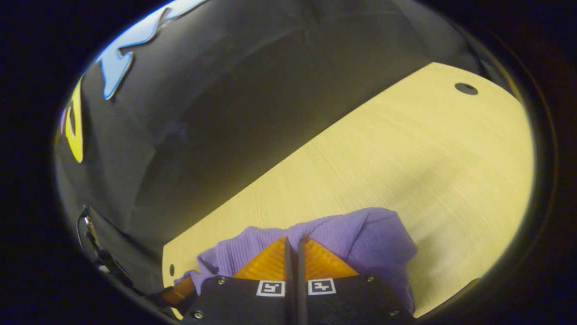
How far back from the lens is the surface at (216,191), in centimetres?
34.0 cm from the camera.
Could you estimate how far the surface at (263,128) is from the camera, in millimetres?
273 mm or so.
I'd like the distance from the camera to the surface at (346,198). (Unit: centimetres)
I'd say 18.1 cm.
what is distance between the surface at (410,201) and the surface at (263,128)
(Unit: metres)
roughly 0.251 m
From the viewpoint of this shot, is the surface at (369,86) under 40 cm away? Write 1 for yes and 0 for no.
1
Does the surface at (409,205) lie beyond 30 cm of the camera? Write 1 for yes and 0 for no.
0
